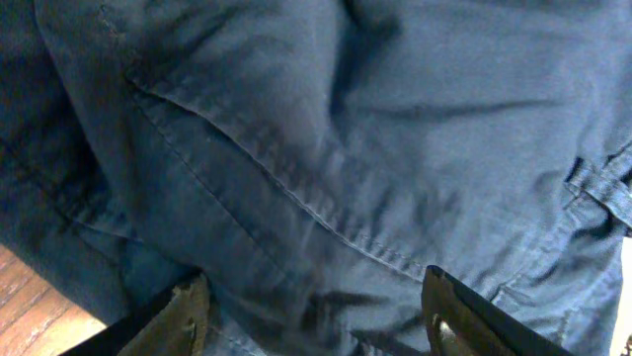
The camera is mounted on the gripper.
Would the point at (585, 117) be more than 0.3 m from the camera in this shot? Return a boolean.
false

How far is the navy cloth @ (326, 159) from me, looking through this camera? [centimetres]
It's about 11.0 cm away.

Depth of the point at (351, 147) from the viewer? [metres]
Depth: 0.116 m.

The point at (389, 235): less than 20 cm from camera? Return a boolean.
true

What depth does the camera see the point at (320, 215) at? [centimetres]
Somewhere near 10.8 cm.

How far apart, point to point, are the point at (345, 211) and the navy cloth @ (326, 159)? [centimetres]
~1.9 cm

